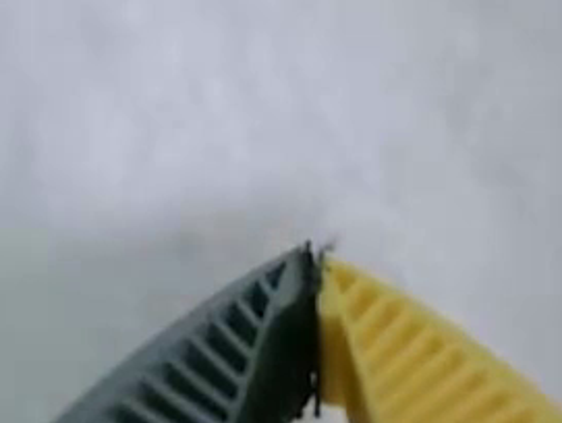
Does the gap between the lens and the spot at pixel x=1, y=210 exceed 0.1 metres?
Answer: yes
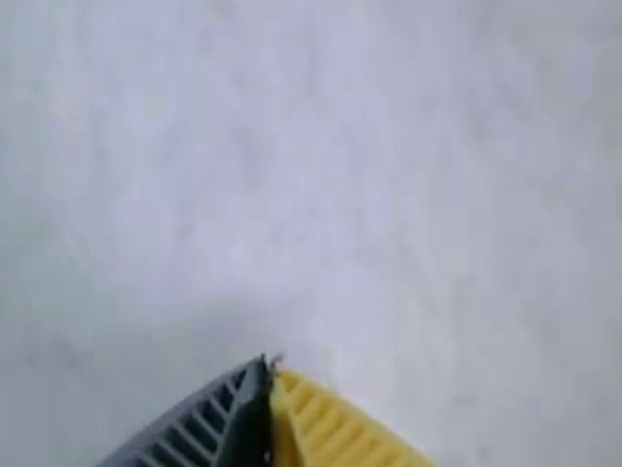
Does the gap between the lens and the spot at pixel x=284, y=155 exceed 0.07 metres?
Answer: yes
